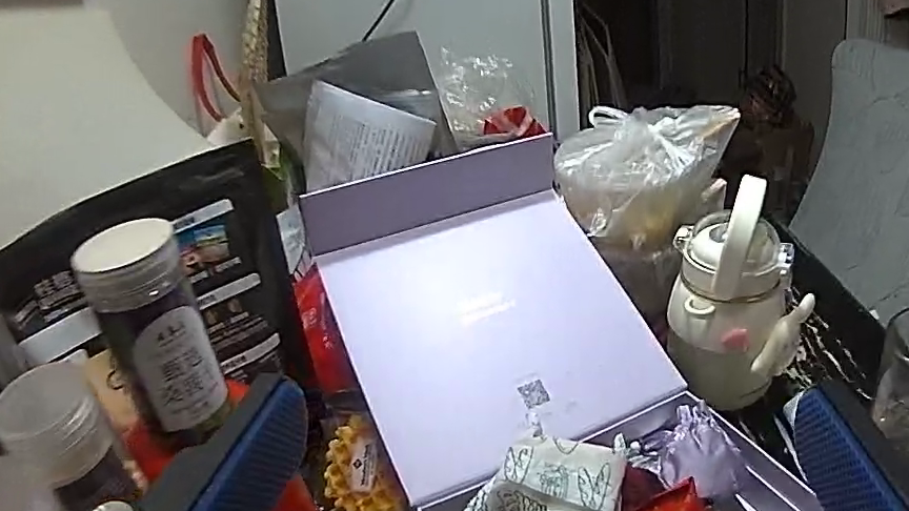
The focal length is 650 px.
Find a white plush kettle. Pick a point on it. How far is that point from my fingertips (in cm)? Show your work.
Where the fingertips would meet: pixel (542, 367), depth: about 13.1 cm
White plush kettle: pixel (731, 344), depth: about 47.2 cm
Ahead = object depth - fingertip depth = 47.2 - 13.1 = 34.1 cm
Right of the fingertips: about 14.4 cm
Down from the fingertips: about 7.6 cm
Straight-line distance = sqrt(ahead^2 + right^2 + down^2) = sqrt(34.1^2 + 14.4^2 + 7.6^2) = 37.8 cm
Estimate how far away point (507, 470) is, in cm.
36.5
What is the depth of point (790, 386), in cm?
54.3
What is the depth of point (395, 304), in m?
0.485
